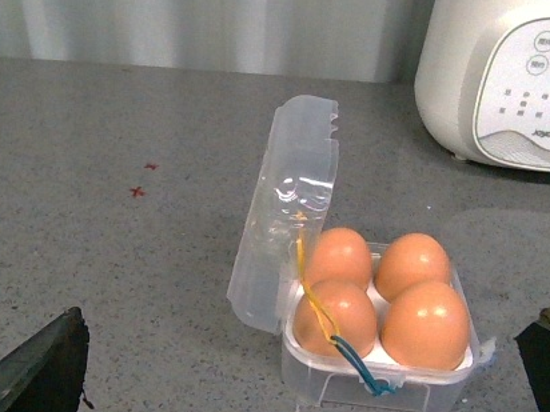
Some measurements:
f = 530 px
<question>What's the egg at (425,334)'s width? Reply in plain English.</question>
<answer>A gripper closing on the egg at (425,334) needs an opening of about 0.040 m.</answer>
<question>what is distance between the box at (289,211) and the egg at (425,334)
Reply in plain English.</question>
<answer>The vector from the box at (289,211) to the egg at (425,334) has a length of 0.094 m.</answer>
